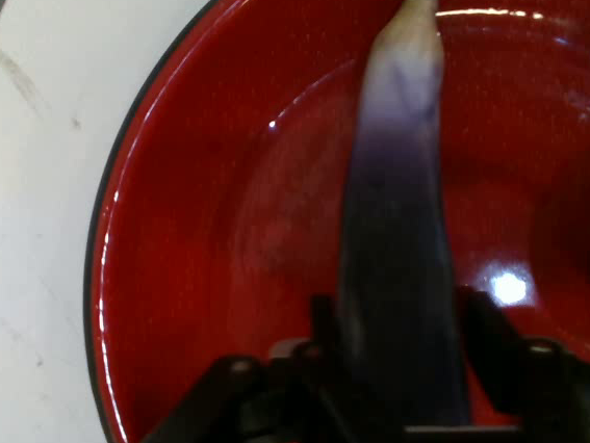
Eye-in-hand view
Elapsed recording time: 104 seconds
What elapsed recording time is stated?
The stated elapsed recording time is 104 seconds.
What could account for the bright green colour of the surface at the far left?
The surface is white, not green.
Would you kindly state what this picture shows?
The picture shows a dark purple eggplant-like object between black gripper fingers above a glossy red dish with a dark rim, which rests on a white surface.
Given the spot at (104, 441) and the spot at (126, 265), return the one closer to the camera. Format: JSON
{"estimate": "spot at (126, 265)"}
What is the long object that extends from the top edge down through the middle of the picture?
It appears to be an eggplant with a pale tip.
